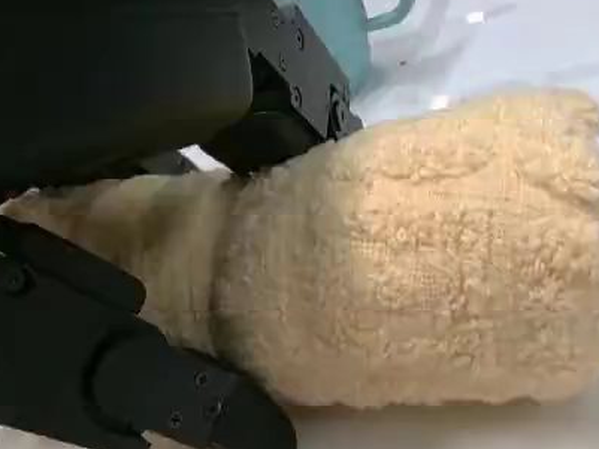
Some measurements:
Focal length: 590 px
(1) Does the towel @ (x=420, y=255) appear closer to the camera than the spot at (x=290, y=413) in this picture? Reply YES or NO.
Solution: YES
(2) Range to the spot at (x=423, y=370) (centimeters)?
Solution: Seen from the camera, the spot at (x=423, y=370) lies at a depth of 10.9 cm.
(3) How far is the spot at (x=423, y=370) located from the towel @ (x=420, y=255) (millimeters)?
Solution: Measured in 3D, the distance from the spot at (x=423, y=370) to the towel @ (x=420, y=255) is 22 mm.
